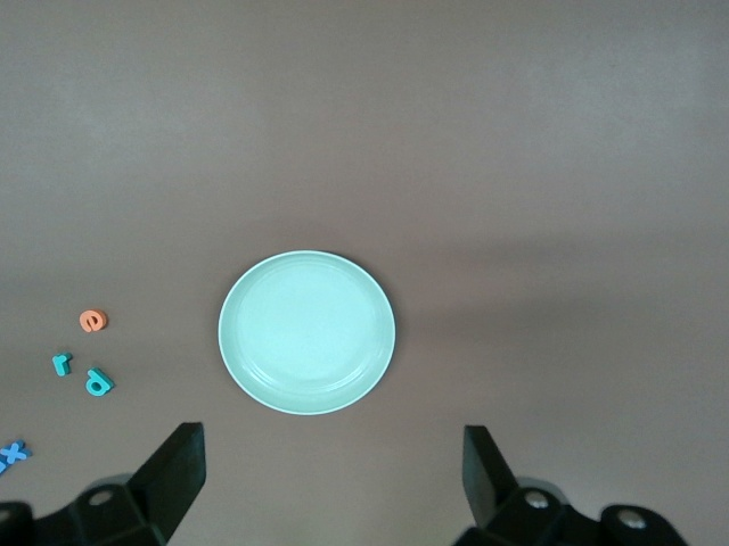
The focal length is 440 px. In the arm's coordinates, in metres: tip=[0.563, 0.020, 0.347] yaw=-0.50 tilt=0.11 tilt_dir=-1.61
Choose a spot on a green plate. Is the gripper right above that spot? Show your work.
Green plate: at (308, 333)
Spot straight below the gripper: (340, 265)
Error right in the image ~ -0.039 m
Error up in the image ~ -0.084 m
Image right, in the arm's axes = (cos(yaw), sin(yaw)) = (cos(-0.50), sin(-0.50)) = (0.878, -0.479)
Image up, in the arm's axes = (-sin(yaw), cos(yaw)) = (0.479, 0.878)
Move = error right * image right + error up * image up = -0.039 * (0.878, -0.479) + (-0.084) * (0.479, 0.878) = (-0.074, -0.055) m
Goal = tip + move = (0.563, 0.020) + (-0.074, -0.055) = (0.489, -0.035) m
Length of the move = sqrt((-0.074)**2 + (-0.055)**2) = 0.092 m
Lined up (within 0.02 m)? 0.092 >= 0.02, so no
